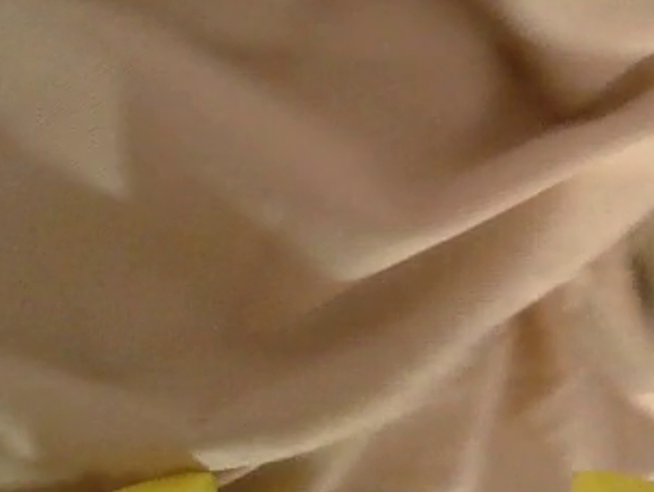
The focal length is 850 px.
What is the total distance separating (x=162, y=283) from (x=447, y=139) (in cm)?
4.0

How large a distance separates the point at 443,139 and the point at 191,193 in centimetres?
3.3

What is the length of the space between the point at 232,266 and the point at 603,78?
0.180 ft

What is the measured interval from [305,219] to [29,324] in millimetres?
34

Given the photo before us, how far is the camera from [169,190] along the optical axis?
4.01 inches

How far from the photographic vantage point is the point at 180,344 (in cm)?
10.4

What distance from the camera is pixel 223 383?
0.10 meters

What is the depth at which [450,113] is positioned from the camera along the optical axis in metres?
0.11

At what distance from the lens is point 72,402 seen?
99 mm

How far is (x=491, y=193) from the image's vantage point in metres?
0.10

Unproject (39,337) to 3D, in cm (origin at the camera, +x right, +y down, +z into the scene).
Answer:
(-3.3, 1.0, 10.0)

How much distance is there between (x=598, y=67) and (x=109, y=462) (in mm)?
78

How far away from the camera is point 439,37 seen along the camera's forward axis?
0.353 ft

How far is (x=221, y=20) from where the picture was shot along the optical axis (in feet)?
0.34

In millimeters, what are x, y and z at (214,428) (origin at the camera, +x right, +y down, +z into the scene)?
(-13, 21, 100)

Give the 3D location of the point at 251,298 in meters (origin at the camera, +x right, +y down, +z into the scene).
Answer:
(-0.009, 0.006, 0.105)

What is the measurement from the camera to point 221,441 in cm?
10.0
